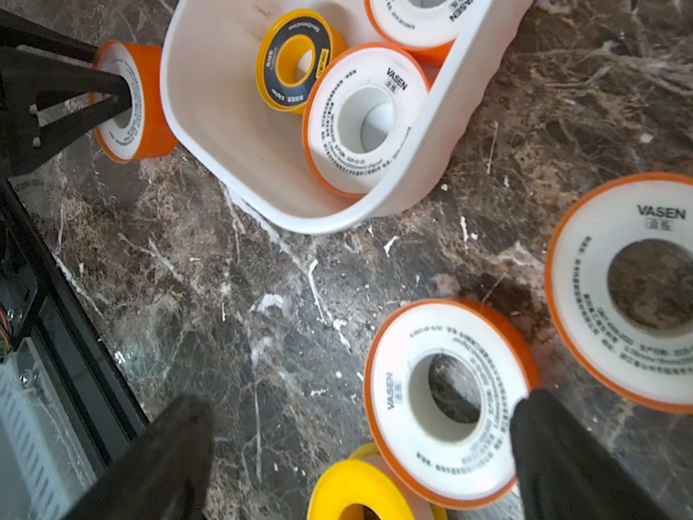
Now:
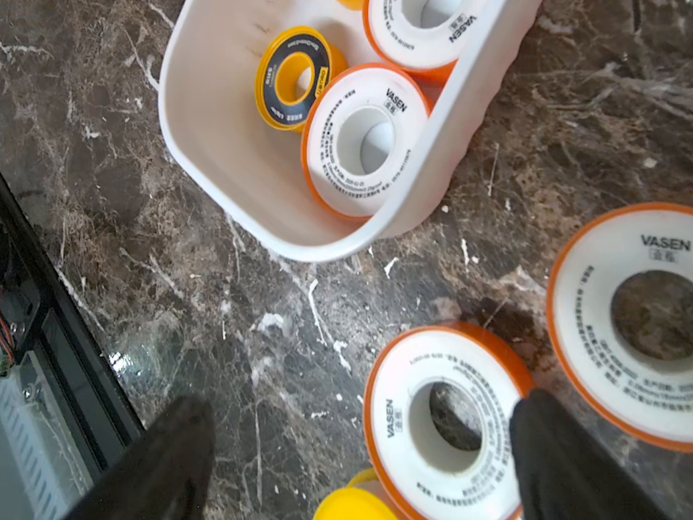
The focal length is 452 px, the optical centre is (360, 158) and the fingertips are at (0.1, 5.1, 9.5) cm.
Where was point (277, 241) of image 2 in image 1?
[277, 213]
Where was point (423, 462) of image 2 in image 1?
[422, 433]
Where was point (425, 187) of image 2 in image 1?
[425, 163]
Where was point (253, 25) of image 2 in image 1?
[253, 8]
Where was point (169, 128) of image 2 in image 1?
[171, 107]
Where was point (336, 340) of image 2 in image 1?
[335, 319]
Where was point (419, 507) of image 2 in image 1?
[418, 476]
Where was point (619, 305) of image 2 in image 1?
[615, 277]
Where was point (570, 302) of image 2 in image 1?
[567, 272]
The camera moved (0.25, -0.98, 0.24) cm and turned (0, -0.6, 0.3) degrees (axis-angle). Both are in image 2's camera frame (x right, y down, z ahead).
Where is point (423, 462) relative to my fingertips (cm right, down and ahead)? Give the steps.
In image 1: (422, 433)
Lens distortion: small
Corrected for the turn = (422, 433) rotated by (0, 0.6, -0.3) degrees = (428, 433)
Disparity in y = 433 - 462 = -29 px
Pixels from centre = 433 - 158 = 275 px
Depth = (focal length * move down - pixels from centre * move ahead) / disparity = (452 * (-0.98) - 275 * 0.24) / (-29) = (-442.96 - 66) / (-29) = -508.96 / (-29) = 17.6 cm
Right of the camera ~ 2.4 cm
Down from the camera ~ 11.1 cm
From the fingertips = (right, down, depth) - fingertips = (2.4, 11.1, 17.6) - (0.1, 5.1, 9.5) = (2.3, 6.0, 8.1) cm
If I closed now, would that point be between the fingertips? no
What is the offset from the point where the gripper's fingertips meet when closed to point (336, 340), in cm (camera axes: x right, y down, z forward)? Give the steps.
In image 1: (335, 319)
Lens distortion: small
Corrected for the turn = (335, 319) rotated by (0, 0.6, -0.3) degrees = (341, 319)
Disparity in y = 319 - 340 = -21 px
Pixels from centre = 319 - 158 = 161 px
Depth = (focal length * move down - pixels from centre * move ahead) / disparity = (452 * (-0.98) - 161 * 0.24) / (-21) = (-442.96 - 38.64) / (-21) = -481.6 / (-21) = 22.9 cm
Right of the camera ~ -1.3 cm
Down from the camera ~ 8.7 cm
From the fingertips = (right, down, depth) - fingertips = (-1.3, 8.7, 22.9) - (0.1, 5.1, 9.5) = (-1.4, 3.6, 13.4) cm
If I closed now, would that point be between the fingertips? no
